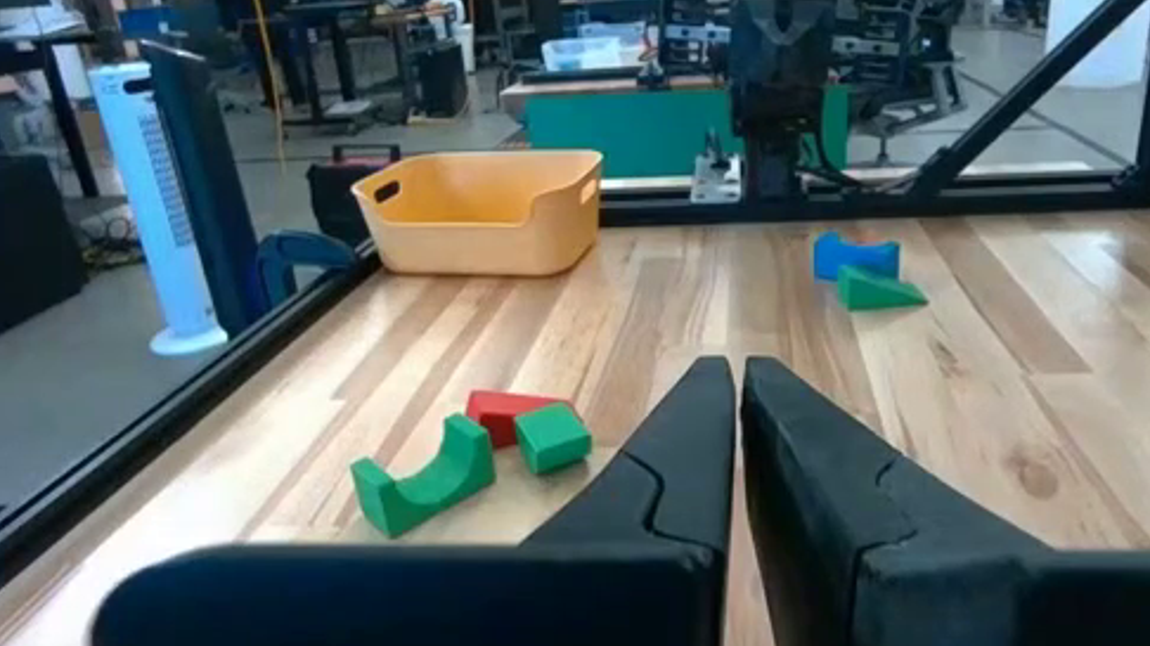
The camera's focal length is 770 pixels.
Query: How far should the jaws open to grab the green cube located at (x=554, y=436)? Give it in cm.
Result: 3.3 centimeters
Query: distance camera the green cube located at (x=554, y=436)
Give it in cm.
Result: 39.0 centimeters
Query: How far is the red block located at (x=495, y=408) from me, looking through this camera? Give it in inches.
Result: 16.7 inches
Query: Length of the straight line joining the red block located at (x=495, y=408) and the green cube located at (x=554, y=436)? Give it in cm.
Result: 5.1 centimeters
